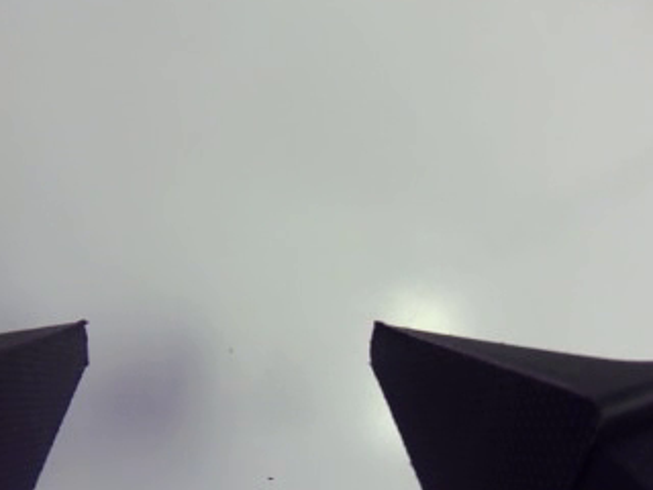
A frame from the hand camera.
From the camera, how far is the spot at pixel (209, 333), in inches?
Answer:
It's roughly 7.4 in from the lens.
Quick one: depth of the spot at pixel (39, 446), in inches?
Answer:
3.1 in, roughly.
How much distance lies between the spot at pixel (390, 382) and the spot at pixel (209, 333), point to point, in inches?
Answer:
Close to 4.1 in.
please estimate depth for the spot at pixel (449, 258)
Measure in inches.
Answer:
Depth: 8.9 in.
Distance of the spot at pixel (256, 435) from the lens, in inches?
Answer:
Looks like 7.2 in.
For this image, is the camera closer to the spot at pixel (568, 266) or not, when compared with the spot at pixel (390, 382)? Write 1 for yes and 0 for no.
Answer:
0
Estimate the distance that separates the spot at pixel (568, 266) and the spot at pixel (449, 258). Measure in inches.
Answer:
Somewhere around 3.3 in.
